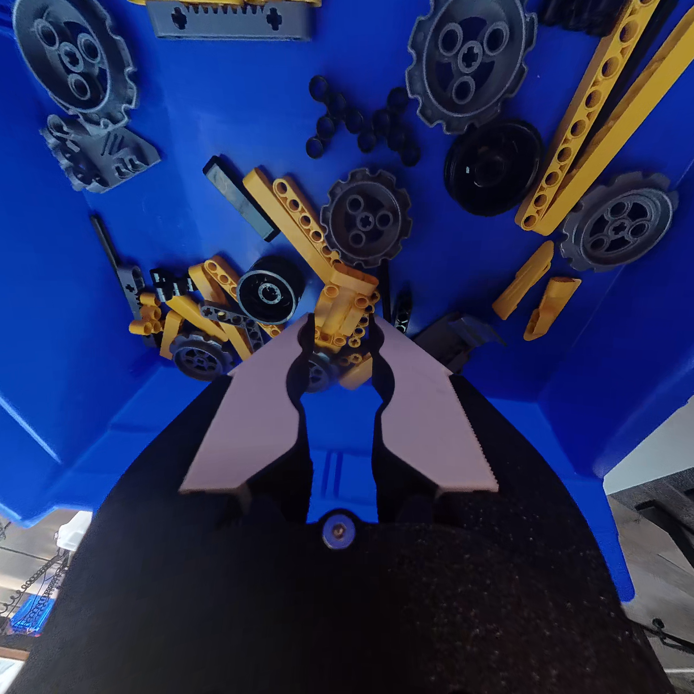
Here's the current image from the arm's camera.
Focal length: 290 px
z offset point 333,381 from the black wheel at 268,296: 0.033 meters.
the grey sprocket at 366,218 depth from viewpoint: 0.128 meters.
distance from camera to the yellow beam at 300,221: 0.134 meters.
camera-nearest of point 139,671 and point 204,297: Point 139,671.
